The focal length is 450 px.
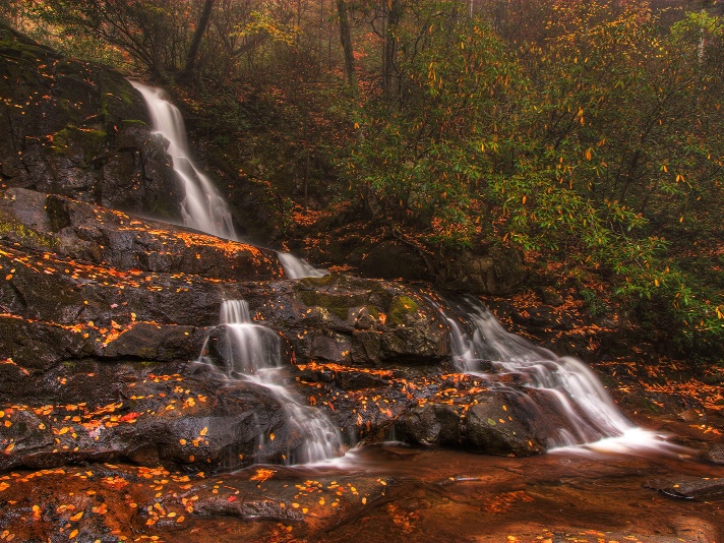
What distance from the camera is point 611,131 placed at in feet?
34.5

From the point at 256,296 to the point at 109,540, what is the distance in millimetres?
4614

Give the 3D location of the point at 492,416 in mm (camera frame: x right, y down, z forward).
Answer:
(1823, 2021, 6265)

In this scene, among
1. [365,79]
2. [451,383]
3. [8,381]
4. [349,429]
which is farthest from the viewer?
[365,79]

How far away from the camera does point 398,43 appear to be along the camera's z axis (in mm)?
11315

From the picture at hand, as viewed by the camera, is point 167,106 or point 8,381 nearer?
point 8,381

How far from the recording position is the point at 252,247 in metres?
9.73

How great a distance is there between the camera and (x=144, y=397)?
5.36 meters

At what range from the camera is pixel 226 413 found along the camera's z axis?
544cm

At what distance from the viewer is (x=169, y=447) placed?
16.1 ft

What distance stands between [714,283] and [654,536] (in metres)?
7.92

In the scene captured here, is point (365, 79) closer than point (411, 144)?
No

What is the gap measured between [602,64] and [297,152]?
8834mm

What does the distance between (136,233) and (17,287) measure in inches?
97.8

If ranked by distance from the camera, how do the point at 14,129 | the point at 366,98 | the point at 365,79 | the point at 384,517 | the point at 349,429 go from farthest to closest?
the point at 365,79 > the point at 366,98 > the point at 14,129 > the point at 349,429 > the point at 384,517

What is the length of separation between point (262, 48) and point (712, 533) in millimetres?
19190

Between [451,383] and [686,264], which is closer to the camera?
[451,383]

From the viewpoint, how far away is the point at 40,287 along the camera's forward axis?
5987 mm

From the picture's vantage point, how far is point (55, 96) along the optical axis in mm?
10625

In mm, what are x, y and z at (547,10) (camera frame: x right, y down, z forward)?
(7235, -10167, 17451)

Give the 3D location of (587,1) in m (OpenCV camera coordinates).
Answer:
(8.84, -10.60, 17.53)

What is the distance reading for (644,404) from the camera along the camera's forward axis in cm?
809

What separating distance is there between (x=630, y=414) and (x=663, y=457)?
1.66 m
